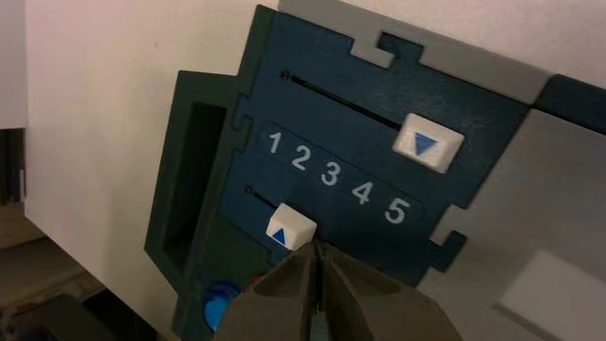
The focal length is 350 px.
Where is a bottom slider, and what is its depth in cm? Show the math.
Position in the image: (291, 228)
Endpoints: (280, 243), (300, 214)
Apparent span = √((300 − 280)² + (243 − 214)²) = 35 px
Physical span ≈ 1.5 cm
Depth = focal length × physical span ÷ apparent span = 350 × 1.5 ÷ 35 = 15.0 cm
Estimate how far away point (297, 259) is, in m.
0.10
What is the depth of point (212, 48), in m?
0.27
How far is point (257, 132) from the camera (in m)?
0.16
